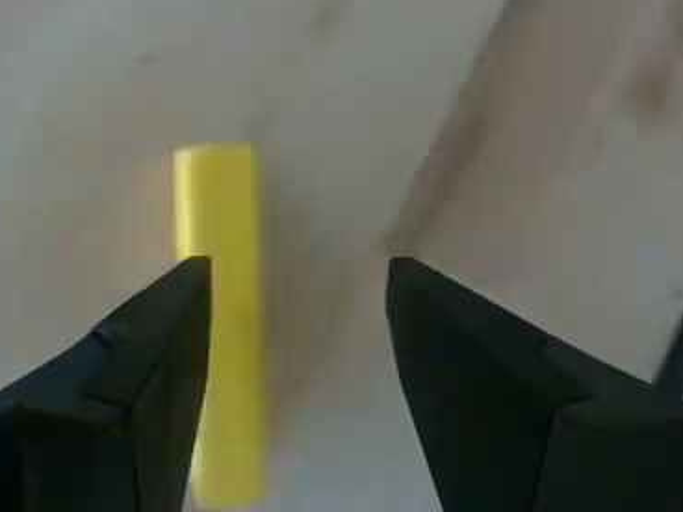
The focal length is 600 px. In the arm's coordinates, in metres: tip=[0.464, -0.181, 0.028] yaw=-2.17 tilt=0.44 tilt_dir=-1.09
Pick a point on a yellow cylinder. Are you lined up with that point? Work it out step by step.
Yellow cylinder: pixel (216, 180)
Going straight down, the gripper lands at: (262, 267)
Gap right in the picture ~ -0.015 m
Gap up in the picture ~ 0.020 m
Picture right, in the arm's axes = (cos(yaw), sin(yaw)) = (cos(-2.17), sin(-2.17)) = (-0.564, -0.826)
Picture up, in the arm's axes = (-sin(yaw), cos(yaw)) = (0.826, -0.564)
Move = gap right * picture right + gap up * picture up = -0.015 * (-0.564, -0.826) + 0.020 * (0.826, -0.564) = (0.025, 0.001) m
New position = tip + move = (0.464, -0.181) + (0.025, 0.001) = (0.489, -0.180) m
Distance to move = sqrt(0.025**2 + 0.001**2) = 0.025 m
Lined up (within 0.02 m)? 0.025 >= 0.02, so no
